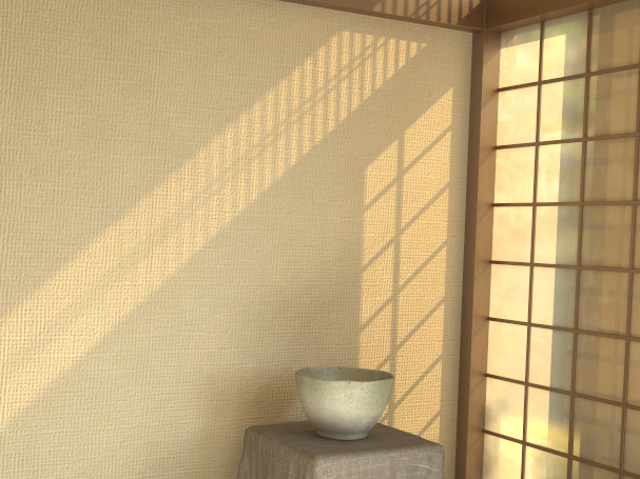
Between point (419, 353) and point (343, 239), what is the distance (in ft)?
2.07

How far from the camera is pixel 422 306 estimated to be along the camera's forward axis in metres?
4.06

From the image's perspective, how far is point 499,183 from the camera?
13.5 ft

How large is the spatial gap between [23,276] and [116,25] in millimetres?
948

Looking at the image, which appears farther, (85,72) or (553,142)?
(553,142)

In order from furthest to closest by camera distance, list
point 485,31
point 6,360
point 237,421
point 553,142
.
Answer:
point 485,31 > point 553,142 > point 237,421 > point 6,360

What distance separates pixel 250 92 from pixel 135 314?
0.96 metres

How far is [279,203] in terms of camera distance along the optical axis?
12.1 ft

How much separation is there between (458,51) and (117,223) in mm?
1714

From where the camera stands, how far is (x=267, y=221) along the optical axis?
3.66 meters

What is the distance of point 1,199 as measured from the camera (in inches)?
123

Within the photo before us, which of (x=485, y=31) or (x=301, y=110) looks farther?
(x=485, y=31)

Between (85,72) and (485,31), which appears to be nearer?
(85,72)

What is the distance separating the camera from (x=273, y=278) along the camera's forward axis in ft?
12.1

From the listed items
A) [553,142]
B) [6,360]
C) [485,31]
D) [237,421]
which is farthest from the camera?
[485,31]

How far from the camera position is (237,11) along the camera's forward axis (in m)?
3.57

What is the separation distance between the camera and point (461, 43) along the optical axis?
4.13 m

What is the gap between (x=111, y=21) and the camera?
3.32m

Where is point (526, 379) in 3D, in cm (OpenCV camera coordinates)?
(86, 59, 393)

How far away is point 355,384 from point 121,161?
1153mm

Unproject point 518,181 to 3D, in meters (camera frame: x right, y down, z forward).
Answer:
(0.84, -0.24, 4.02)

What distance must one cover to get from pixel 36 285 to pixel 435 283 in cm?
173

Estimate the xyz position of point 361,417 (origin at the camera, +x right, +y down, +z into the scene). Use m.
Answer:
(0.14, 0.62, 3.24)
